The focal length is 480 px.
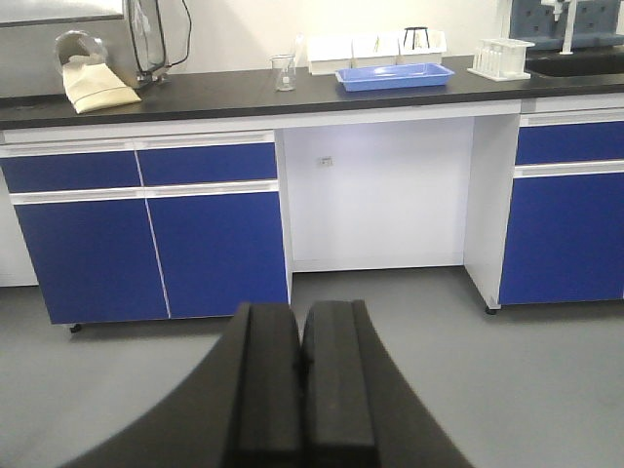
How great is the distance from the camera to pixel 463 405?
1.251 m

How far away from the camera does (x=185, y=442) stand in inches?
2.59

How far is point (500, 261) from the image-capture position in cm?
146.5

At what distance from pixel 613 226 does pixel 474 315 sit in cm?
49.0

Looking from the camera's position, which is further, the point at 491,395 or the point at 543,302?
the point at 543,302

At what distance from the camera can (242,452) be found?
0.071 metres

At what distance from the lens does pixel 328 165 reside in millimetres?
1708

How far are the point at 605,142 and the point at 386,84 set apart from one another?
0.606 meters

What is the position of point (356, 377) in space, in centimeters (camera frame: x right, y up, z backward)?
(1.0, -2.8, -8.4)

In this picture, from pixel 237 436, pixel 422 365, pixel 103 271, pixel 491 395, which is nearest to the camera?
pixel 237 436

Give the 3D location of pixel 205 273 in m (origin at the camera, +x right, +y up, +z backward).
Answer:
(-0.287, -0.175, -1.498)

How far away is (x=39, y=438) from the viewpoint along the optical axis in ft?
4.096

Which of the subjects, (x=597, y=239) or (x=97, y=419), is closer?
(x=97, y=419)

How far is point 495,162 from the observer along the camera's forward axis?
1450mm

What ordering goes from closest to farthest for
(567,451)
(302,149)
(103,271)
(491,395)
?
(567,451) < (491,395) < (103,271) < (302,149)

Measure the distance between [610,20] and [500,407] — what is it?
1.484 meters

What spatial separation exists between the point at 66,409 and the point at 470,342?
118.1cm

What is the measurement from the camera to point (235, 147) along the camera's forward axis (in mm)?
1328

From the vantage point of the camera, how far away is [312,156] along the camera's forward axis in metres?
1.697

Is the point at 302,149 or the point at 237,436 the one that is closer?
the point at 237,436

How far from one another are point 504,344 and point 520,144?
1.976ft

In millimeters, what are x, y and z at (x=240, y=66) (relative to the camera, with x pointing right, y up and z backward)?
(-229, 610, -1939)

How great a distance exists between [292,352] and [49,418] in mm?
1480
